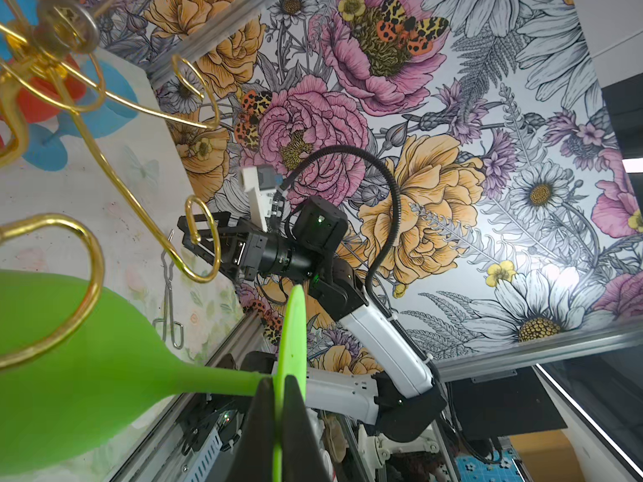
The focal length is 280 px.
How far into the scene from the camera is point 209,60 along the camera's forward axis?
75.4 centimetres

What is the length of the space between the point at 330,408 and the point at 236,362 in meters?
0.269

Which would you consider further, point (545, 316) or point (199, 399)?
point (545, 316)

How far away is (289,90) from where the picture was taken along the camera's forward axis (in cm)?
74.6

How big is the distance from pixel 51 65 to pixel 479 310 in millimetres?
892

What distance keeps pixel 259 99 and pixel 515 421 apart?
3.435 feet

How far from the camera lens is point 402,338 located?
19.71 inches

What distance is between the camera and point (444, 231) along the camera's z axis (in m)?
0.772

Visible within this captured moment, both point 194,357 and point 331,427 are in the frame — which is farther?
point 331,427

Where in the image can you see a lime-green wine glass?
(16,375)

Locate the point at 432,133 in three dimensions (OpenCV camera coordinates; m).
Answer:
(0.260, -0.247, 0.731)

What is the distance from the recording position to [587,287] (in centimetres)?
75.9

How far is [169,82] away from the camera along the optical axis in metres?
0.776

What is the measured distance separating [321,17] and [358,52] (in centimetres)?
12.6

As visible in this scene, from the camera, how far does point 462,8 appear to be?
0.676 metres

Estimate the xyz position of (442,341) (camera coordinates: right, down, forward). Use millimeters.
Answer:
(314, 249, 825)

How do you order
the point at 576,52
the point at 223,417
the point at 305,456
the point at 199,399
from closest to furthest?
1. the point at 305,456
2. the point at 199,399
3. the point at 223,417
4. the point at 576,52

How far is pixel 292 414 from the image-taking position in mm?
76
